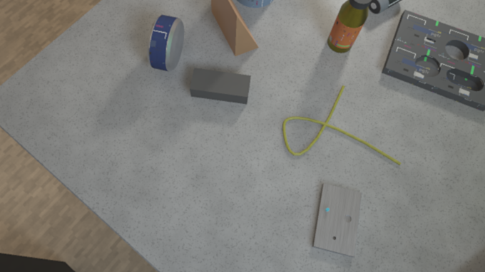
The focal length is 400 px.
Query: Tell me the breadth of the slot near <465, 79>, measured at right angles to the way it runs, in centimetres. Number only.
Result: 2.9
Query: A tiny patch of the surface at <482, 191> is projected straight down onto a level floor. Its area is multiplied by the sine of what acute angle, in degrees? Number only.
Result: 90
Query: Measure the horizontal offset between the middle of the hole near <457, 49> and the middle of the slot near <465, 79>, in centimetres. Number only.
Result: 5.6
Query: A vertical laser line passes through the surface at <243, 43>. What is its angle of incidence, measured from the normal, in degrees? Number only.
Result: 90
